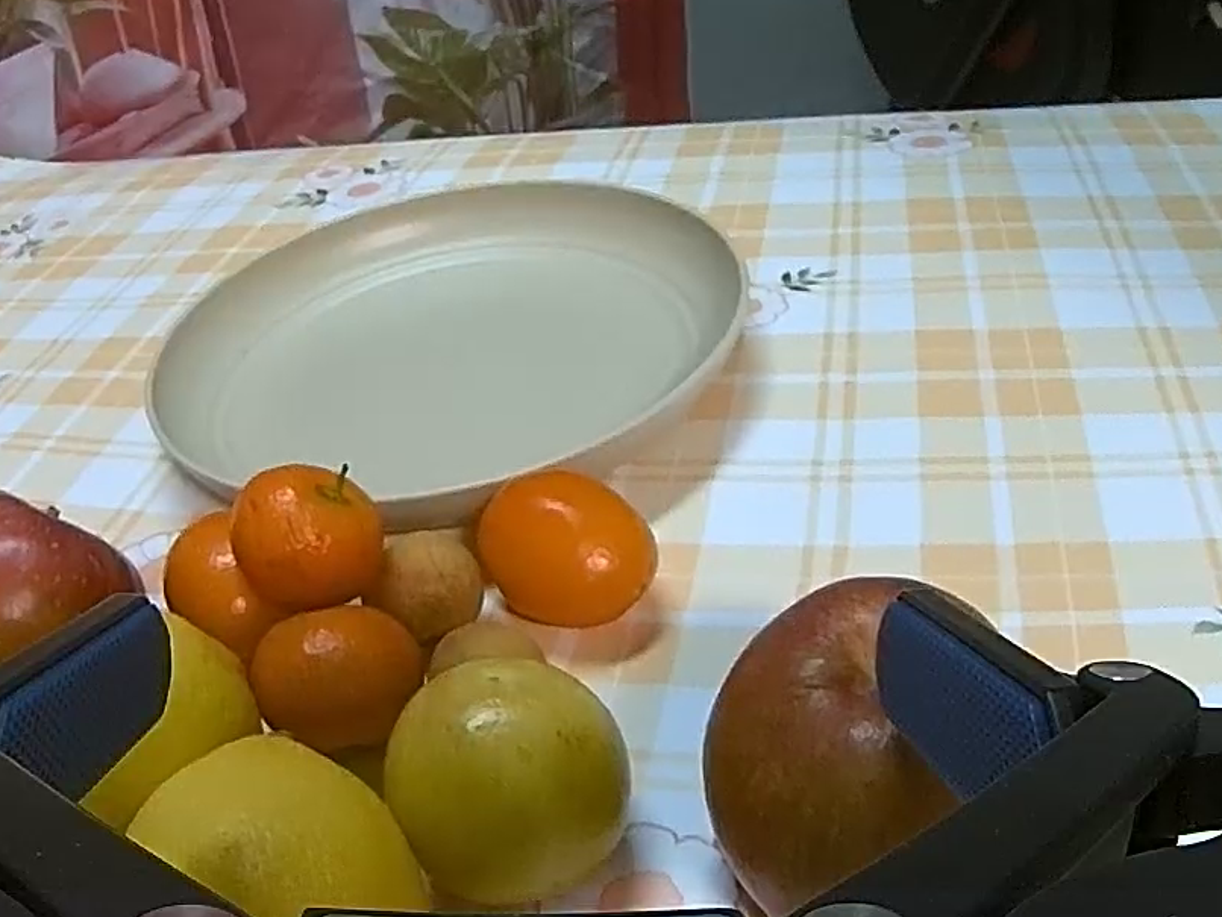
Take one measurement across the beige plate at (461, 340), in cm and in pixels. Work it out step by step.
Actual size ~ 19.2 cm
Edges: (168, 453), (732, 253)
Size in pixels = sqrt((732 - 168)**2 + (453 - 253)**2) = 598 px
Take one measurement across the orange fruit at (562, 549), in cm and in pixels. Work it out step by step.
Actual size ~ 4.2 cm
Edges: (501, 488), (623, 610)
Size in pixels = sqrt((623 - 501)**2 + (610 - 488)**2) = 173 px
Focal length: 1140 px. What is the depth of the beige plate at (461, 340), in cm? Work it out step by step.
Depth = focal length * actual size / size in pixels = 1140 * 19.2 / 598 = 36.6 cm
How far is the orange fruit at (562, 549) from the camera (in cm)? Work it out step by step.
Depth = focal length * actual size / size in pixels = 1140 * 4.2 / 173 = 27.7 cm
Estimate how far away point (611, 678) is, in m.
0.25
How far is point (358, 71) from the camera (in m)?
0.96
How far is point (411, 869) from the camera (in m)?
0.17
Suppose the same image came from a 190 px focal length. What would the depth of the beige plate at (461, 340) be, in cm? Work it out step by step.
Depth = focal length * actual size / size in pixels = 190 * 19.2 / 598 = 6.1 cm
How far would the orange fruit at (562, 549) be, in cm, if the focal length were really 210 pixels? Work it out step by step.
Depth = focal length * actual size / size in pixels = 210 * 4.2 / 173 = 5.1 cm
